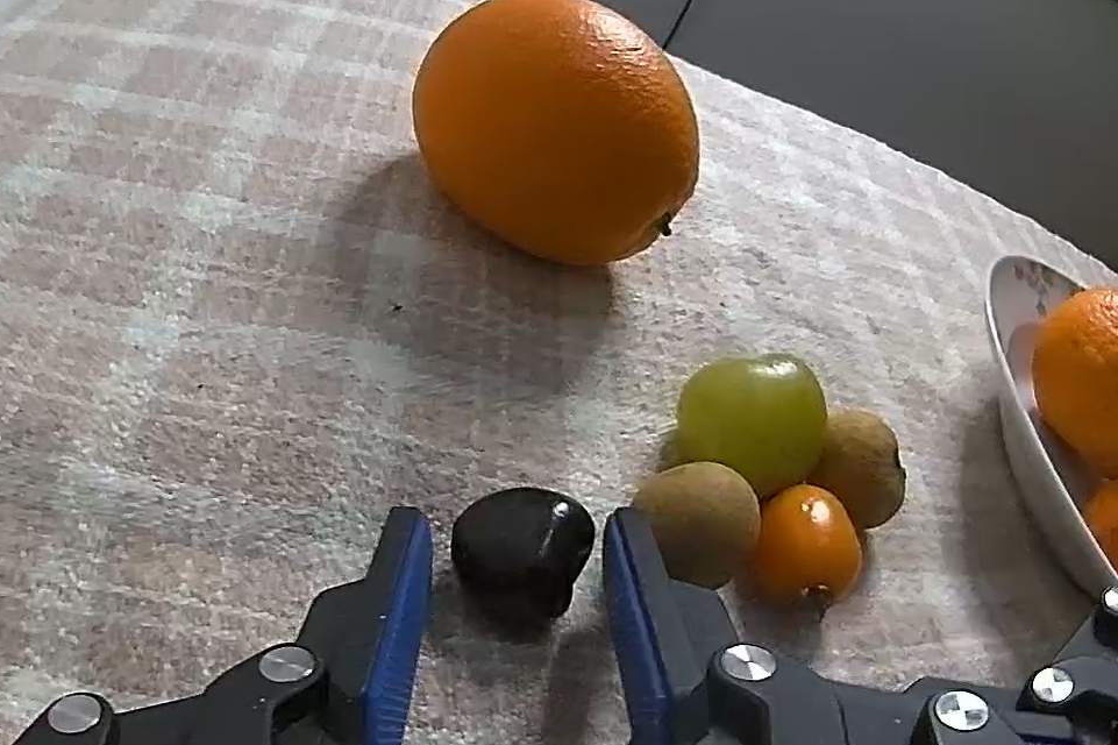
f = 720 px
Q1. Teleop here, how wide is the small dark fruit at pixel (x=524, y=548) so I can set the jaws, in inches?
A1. 0.9 inches.

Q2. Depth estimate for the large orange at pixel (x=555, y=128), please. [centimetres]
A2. 15.0 centimetres.

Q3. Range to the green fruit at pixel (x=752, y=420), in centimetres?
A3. 14.4 centimetres.

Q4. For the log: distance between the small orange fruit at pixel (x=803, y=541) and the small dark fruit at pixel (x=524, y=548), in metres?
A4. 0.057 metres.

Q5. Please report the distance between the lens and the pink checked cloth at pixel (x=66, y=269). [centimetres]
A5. 13.4 centimetres.

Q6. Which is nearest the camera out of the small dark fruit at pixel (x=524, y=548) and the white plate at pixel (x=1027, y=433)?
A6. The small dark fruit.

